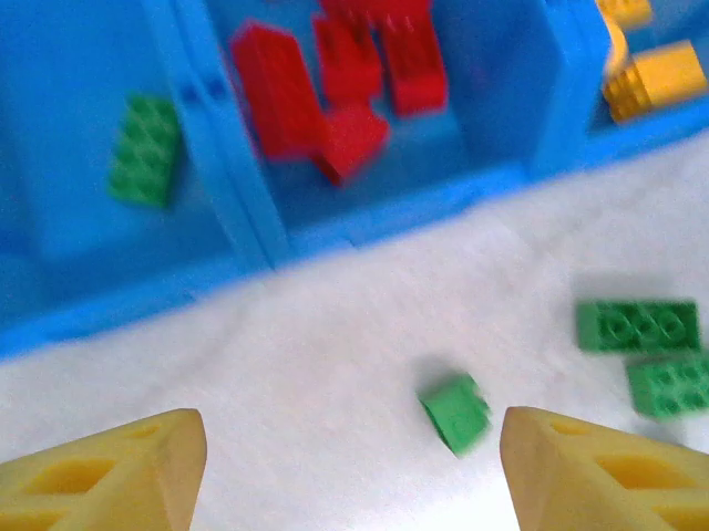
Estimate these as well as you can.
What's the distance to the blue tray at (366, 221) from the camera position? No need to be exact. Don't use digits.
=> two hundred nineteen millimetres
Let me know the depth of the spot at (348, 335). No need to be exact. Don't use digits.
=> two hundred sixty-seven millimetres
Along the viewing direction, how far away is the spot at (33, 278)? No need to be exact. Don't use digits.
=> two hundred fifty-three millimetres
What is the depth value of the spot at (320, 91)? No need to be exact. Don't use digits.
=> two hundred seventy millimetres
Now determine: the spot at (596, 232) or the spot at (496, 44), which is farther from the camera?
=> the spot at (596, 232)
